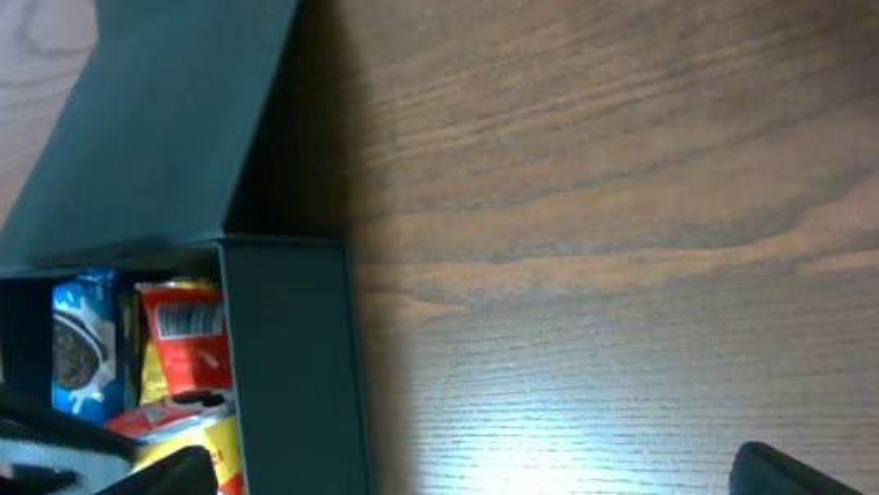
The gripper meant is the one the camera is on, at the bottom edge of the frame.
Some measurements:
1. Where is the lid at <131, 185> relative to my fingertips, in my own frame?
[A] 0.168 m left, 0.010 m up and 0.188 m forward
[B] 0.168 m right, 0.010 m up and 0.188 m forward
A
2. Work out how far the gripper fingertips are from the red snack packet at <182, 301>.
[A] 0.959 m
[B] 1.910 m
[C] 0.241 m
[D] 0.481 m
C
